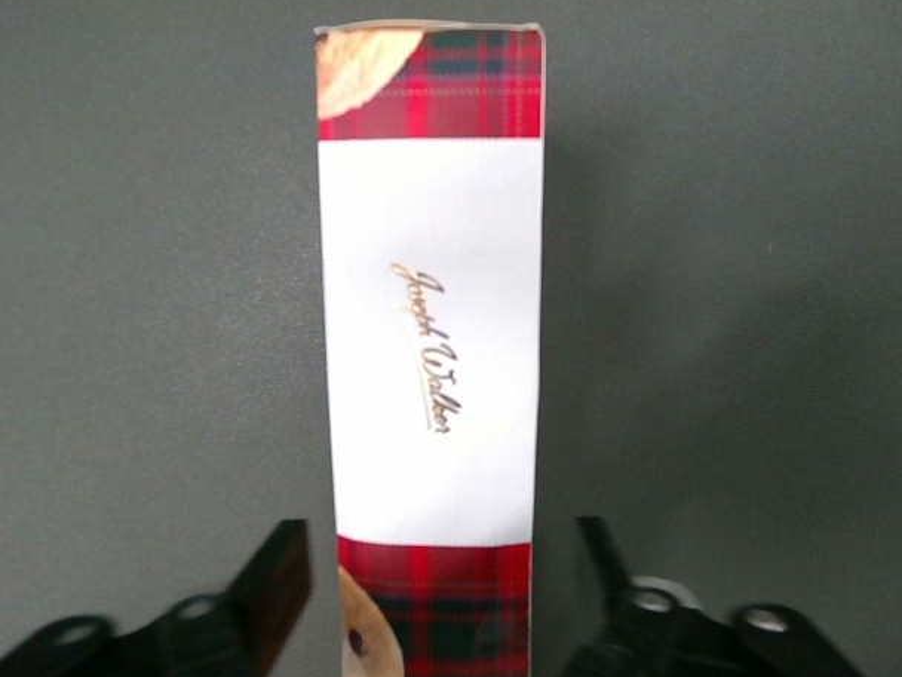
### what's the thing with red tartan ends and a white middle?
a cookie box

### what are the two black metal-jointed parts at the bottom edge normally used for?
they're used for grabbing and holding things.

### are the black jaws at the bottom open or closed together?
open

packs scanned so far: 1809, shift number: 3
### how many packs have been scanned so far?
1809 packs

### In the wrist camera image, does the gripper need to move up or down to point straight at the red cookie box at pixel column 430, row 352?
Head up to aim at the red cookie box at pixel column 430, row 352.

